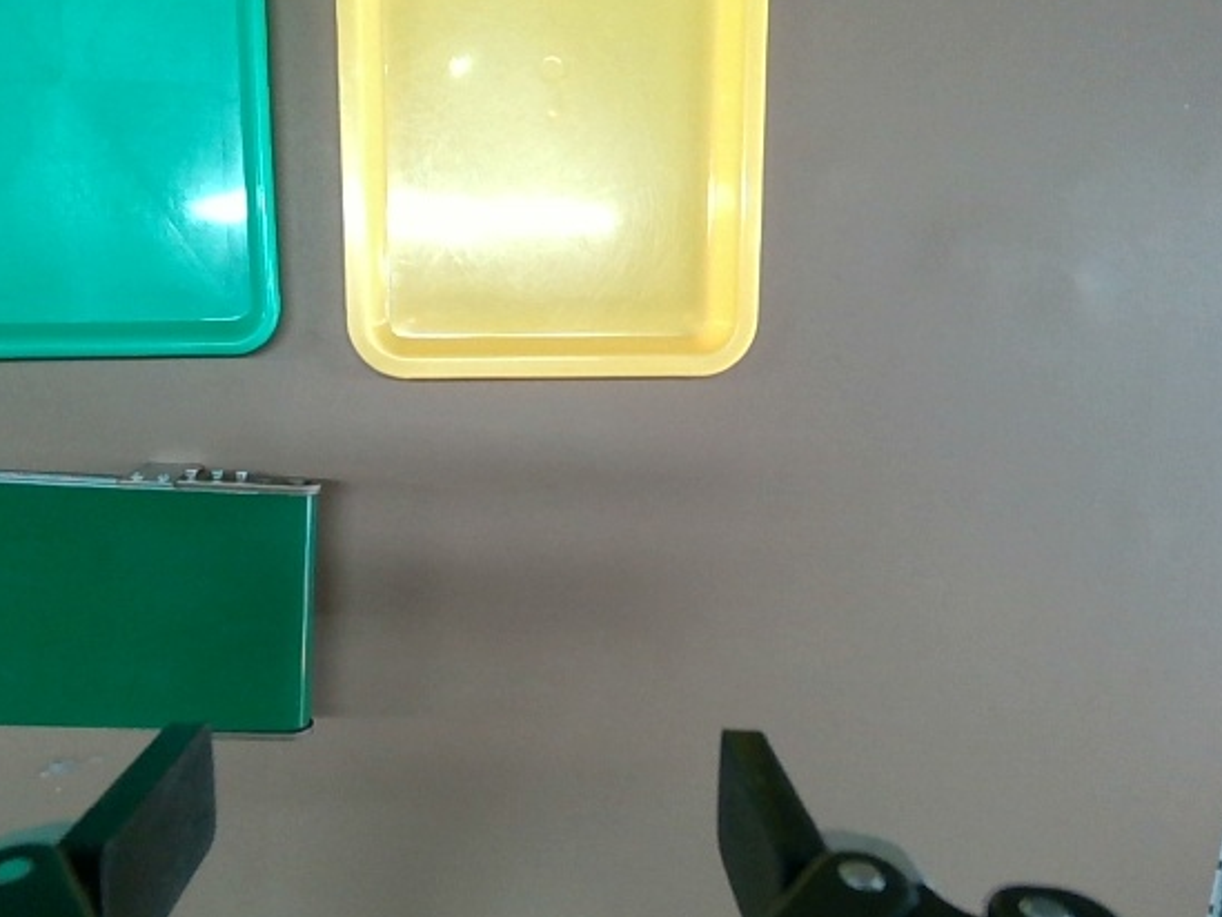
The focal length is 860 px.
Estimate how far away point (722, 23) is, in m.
0.549
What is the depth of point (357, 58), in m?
0.519
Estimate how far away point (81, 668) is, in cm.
51.0
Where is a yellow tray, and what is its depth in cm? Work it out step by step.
Location: (557, 56)
Edge pixels: (343, 139), (762, 139)
Span in pixels = 762 − 343 = 419 px
Actual span ≈ 26.3 cm
Distance = focal length × actual span ÷ span in pixels = 860 × 26.3 ÷ 419 = 54.0 cm
